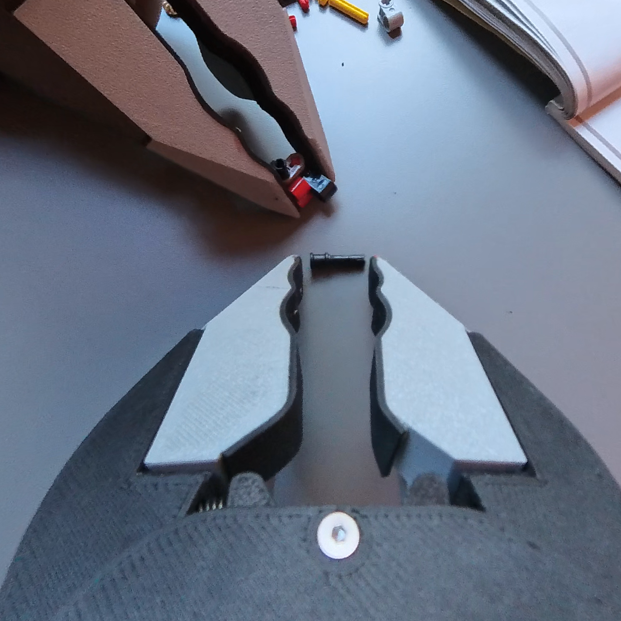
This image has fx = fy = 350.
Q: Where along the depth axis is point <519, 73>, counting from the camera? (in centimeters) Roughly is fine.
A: It's roughly 16 cm from the lens.
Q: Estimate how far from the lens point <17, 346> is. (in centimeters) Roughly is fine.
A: Around 17 cm.
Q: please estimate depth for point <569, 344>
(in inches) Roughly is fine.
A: The depth is 5 in.
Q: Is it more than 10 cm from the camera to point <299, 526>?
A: no
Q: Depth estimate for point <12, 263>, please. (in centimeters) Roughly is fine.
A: Looks like 18 cm.
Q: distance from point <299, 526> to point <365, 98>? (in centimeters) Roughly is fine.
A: Estimated: 18 cm.
